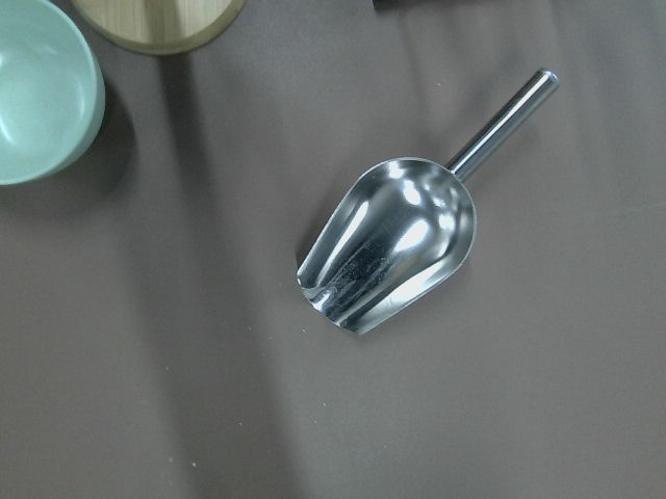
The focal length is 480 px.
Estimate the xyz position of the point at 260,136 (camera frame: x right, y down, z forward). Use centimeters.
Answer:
(-5.8, -8.8, 38.1)

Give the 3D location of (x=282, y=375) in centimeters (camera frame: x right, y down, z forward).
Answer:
(-4.2, 10.4, 39.0)

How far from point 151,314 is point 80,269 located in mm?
67

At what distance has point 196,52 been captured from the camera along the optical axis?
378 millimetres

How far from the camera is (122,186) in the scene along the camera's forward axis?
1.255ft

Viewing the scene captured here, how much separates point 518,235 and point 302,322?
18.7 cm

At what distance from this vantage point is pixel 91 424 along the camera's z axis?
391mm

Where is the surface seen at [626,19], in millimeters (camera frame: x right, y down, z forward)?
(231, -181, 378)

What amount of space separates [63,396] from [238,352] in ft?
0.48

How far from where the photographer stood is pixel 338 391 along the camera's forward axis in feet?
1.28

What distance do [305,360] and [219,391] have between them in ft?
0.24

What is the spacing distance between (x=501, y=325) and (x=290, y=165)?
0.21m

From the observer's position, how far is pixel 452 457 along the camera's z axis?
1.293 ft

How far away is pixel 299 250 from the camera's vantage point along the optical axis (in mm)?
386

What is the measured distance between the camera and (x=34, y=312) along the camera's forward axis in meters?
0.39

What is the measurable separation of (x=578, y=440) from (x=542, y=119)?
26.3 cm

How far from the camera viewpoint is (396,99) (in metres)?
0.38

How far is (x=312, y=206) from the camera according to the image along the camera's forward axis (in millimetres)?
384
